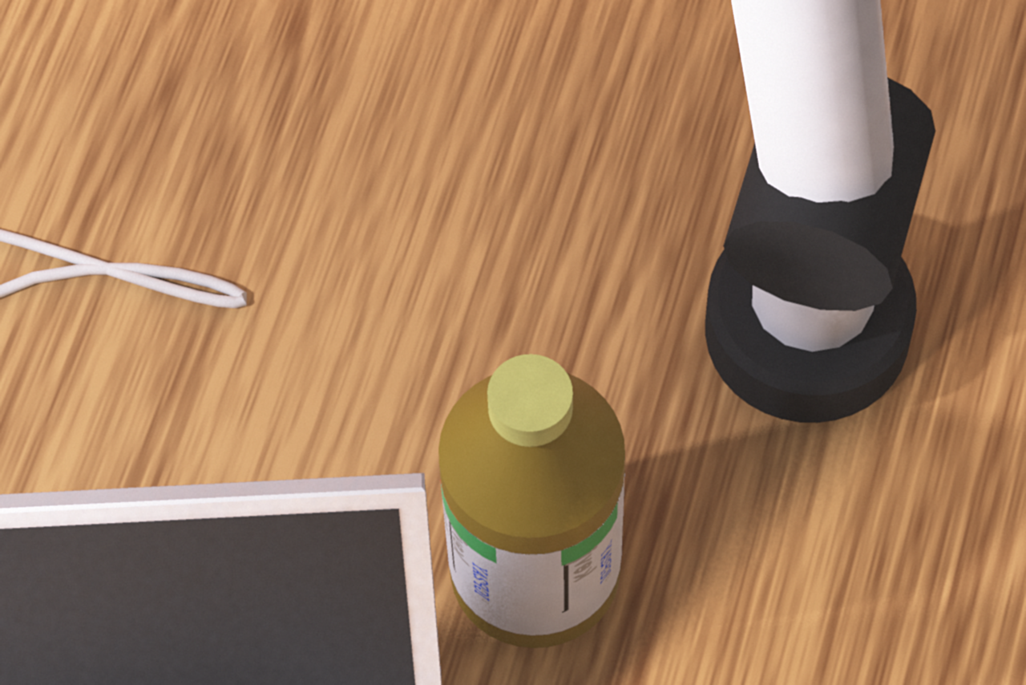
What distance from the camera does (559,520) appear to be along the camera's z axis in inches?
41.93

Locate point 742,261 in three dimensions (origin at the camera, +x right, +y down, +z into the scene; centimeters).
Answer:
(8.7, -3.1, 111.4)

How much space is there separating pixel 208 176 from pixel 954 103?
0.32 meters

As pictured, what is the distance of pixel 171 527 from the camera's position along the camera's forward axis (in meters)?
0.98

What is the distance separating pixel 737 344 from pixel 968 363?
0.341 feet

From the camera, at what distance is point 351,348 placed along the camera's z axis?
4.039 feet

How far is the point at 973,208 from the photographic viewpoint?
4.117ft

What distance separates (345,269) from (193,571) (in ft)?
0.91

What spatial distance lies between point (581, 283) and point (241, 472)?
0.538 ft

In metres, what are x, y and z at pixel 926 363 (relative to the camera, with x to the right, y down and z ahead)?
(0.171, 0.009, 1.223)

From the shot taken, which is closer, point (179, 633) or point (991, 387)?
point (179, 633)

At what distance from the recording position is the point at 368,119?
127.9cm

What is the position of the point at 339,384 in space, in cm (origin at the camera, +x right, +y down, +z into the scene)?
(-7.2, 1.7, 122.4)

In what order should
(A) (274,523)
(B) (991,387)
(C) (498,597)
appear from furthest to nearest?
(B) (991,387) → (C) (498,597) → (A) (274,523)

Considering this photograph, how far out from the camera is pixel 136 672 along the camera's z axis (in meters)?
1.03

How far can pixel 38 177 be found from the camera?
4.165 feet

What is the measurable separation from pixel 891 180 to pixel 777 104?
0.08 m

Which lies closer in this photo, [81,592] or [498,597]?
[81,592]

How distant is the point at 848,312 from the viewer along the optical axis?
3.813 ft

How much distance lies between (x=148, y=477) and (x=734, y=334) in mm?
246

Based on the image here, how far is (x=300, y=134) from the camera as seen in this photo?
127.7 centimetres

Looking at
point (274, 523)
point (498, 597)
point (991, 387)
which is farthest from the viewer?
point (991, 387)
